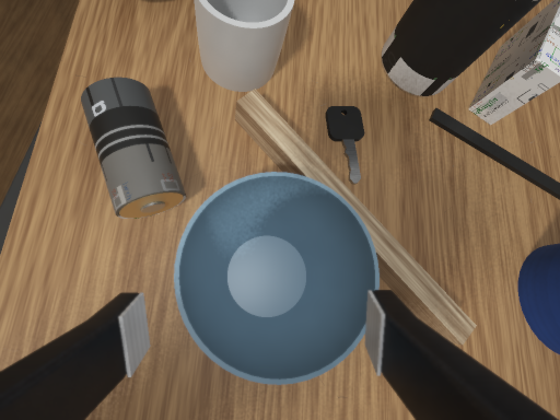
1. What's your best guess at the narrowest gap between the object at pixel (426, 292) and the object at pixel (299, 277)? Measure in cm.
1.0
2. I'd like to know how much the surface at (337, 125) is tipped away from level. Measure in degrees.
0
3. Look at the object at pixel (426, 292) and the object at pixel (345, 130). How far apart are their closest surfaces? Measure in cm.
1.5
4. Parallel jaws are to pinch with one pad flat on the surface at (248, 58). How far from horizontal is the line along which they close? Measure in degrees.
1
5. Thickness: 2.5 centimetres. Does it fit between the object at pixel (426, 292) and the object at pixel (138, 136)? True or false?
True
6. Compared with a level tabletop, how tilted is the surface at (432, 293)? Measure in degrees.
0
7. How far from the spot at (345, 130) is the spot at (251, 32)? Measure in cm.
8.1
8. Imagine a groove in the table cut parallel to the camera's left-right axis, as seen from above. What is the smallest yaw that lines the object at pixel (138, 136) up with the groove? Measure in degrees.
68
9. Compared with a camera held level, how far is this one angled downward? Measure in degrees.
72
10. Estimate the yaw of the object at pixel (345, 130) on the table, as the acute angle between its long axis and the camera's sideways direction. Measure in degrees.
84
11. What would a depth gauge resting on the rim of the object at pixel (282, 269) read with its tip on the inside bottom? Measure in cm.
4.1
